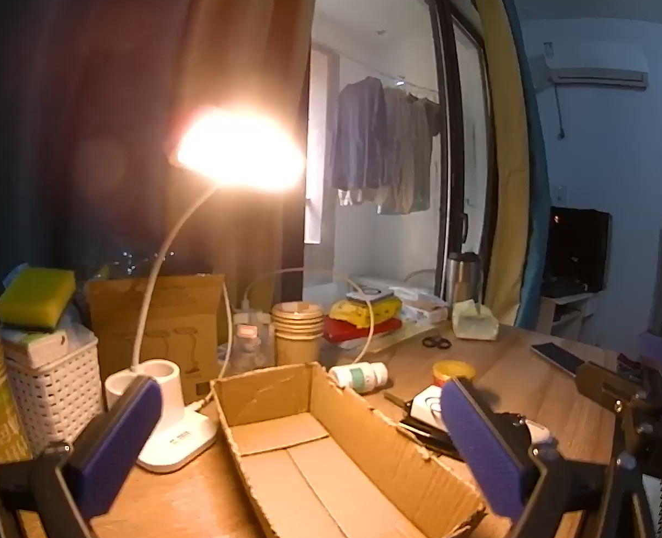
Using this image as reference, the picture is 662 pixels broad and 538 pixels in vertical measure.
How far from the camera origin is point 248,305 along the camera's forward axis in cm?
57.1

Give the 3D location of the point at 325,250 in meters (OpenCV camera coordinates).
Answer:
(-0.041, -0.141, 2.567)

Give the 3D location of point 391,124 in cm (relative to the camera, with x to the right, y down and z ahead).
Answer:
(34.0, -78.6, 169.8)

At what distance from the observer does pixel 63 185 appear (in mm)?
319

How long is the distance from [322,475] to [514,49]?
1666 mm

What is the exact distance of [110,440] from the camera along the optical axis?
0.07 meters

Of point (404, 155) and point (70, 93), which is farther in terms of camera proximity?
point (404, 155)

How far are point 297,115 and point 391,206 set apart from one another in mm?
1358

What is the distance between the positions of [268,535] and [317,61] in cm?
222.2

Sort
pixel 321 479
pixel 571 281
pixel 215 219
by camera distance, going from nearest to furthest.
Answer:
pixel 321 479 < pixel 215 219 < pixel 571 281

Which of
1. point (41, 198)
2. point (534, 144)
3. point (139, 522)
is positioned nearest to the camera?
point (139, 522)

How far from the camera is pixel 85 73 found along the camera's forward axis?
293mm

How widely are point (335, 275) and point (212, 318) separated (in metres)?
2.22

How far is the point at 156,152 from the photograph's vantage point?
0.39 meters

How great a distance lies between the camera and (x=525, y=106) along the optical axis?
3.734 feet

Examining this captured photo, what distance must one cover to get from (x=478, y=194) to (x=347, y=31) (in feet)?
3.90

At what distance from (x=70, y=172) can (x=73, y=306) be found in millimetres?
180

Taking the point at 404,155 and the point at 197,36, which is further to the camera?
the point at 404,155

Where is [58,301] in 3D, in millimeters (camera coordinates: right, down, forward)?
(-221, 24, 207)

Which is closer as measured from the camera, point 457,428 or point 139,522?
point 457,428

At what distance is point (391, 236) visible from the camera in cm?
278.5

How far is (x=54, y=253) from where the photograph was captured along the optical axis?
1.063 ft

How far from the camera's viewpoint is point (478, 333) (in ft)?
2.12
